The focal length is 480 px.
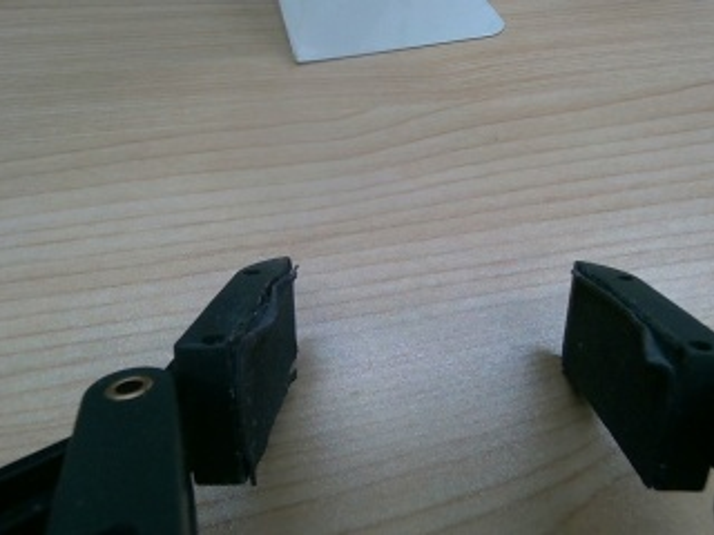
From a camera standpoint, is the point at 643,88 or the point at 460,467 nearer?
the point at 460,467

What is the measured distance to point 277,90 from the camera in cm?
16.5

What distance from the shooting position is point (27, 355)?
11.1 cm

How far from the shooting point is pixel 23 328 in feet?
0.38

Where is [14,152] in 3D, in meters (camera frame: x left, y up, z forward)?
(0.103, 0.035, 0.150)

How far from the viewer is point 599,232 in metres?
0.13

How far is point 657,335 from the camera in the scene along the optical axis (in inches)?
2.65

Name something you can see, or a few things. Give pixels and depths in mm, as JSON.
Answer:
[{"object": "grey rack", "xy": [391, 25], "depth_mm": 186}]

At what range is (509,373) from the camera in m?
0.10

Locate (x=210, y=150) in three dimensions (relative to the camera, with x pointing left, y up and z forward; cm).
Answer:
(4.4, 3.5, 14.8)

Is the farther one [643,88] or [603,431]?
[643,88]

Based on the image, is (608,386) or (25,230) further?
(25,230)

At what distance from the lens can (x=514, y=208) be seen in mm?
131

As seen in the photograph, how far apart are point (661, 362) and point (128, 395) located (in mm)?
73

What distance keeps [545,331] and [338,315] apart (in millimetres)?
48

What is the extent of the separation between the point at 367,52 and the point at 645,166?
103 millimetres

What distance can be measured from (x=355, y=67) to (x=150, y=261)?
0.10 metres

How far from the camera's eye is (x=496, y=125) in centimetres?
15.2
